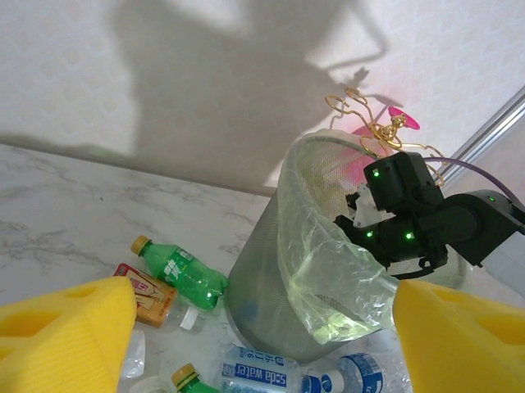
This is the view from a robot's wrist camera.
The green bottle located at (176, 271) closer than 90cm to the fingertips? Answer: Yes.
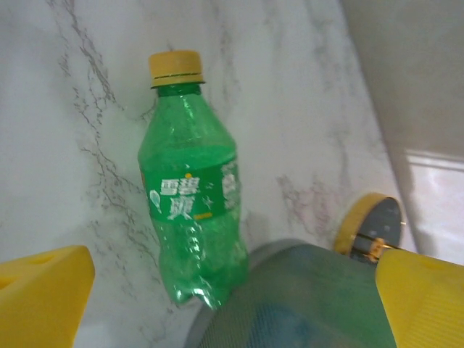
The green Sprite bottle located at (190, 203) closer than 10cm to the fingertips? Answer: Yes.
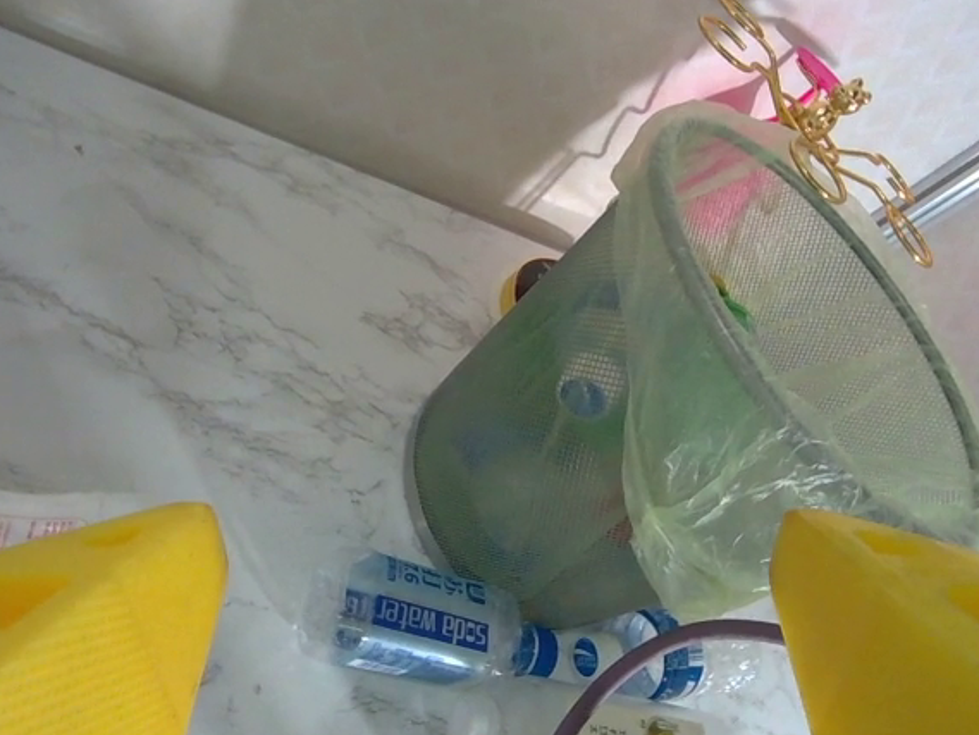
The soda bottle located at (417, 618) closer than 10cm to the fingertips? Answer: No.
